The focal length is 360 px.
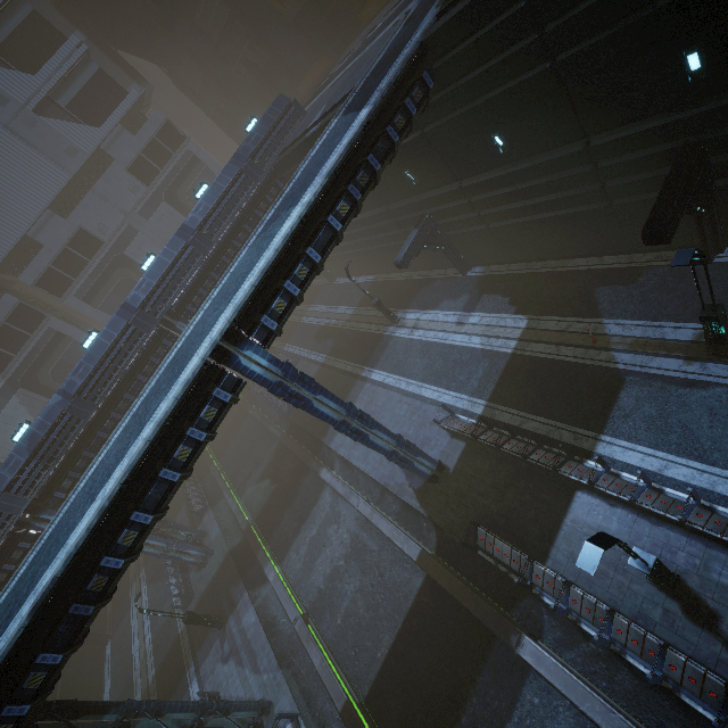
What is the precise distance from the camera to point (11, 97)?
35.1 m

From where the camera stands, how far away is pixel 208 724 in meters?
15.4

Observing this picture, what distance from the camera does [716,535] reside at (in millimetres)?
9641

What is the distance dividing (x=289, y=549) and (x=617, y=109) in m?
26.7

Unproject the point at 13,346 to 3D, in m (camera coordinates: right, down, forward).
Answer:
(-36.63, -1.84, 38.00)

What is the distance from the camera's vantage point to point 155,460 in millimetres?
10117

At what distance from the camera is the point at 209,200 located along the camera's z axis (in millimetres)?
23188

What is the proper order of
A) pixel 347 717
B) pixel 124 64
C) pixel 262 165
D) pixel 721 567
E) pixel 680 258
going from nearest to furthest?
pixel 680 258
pixel 721 567
pixel 347 717
pixel 262 165
pixel 124 64

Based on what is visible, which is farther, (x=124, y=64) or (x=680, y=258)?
(x=124, y=64)

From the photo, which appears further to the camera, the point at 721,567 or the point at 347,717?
the point at 347,717

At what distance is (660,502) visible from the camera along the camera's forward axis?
35.8 feet

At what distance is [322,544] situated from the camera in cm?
2169

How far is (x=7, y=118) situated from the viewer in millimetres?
35125

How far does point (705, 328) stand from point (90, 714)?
80.3 ft

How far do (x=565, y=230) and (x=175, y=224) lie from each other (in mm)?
43471

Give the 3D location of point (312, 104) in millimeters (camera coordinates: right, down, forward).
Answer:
(-3706, -18610, 26062)

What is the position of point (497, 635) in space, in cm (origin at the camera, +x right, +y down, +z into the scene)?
(468, 950, 1275)

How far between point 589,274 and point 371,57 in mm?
14928

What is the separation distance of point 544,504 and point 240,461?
28018 mm

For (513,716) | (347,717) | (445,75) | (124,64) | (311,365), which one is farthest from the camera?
(124,64)

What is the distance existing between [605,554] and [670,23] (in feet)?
49.2

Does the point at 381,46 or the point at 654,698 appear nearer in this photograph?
the point at 654,698

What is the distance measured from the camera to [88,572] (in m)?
10.4
